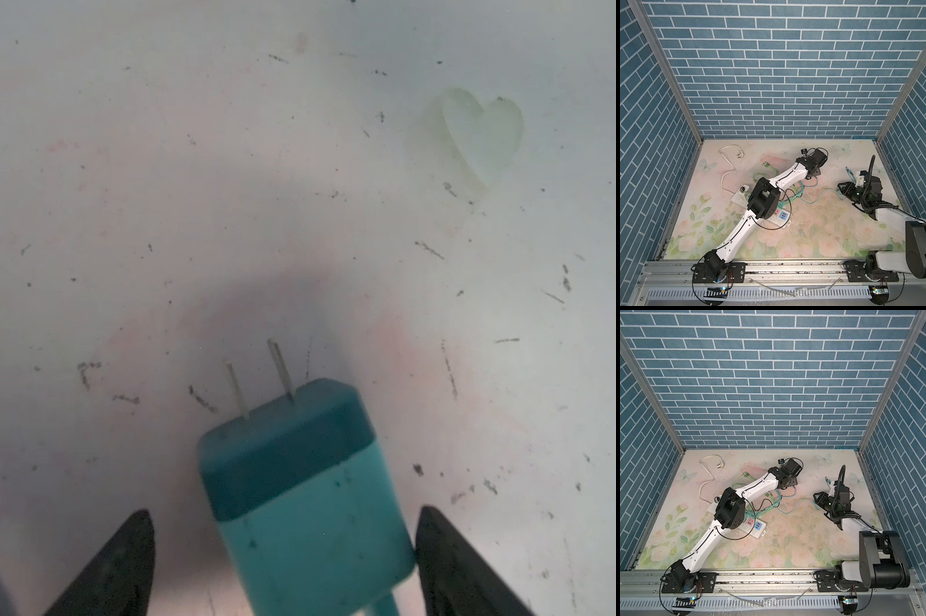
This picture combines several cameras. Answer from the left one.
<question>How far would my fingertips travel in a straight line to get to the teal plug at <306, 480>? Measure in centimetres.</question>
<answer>Close to 1.7cm.</answer>
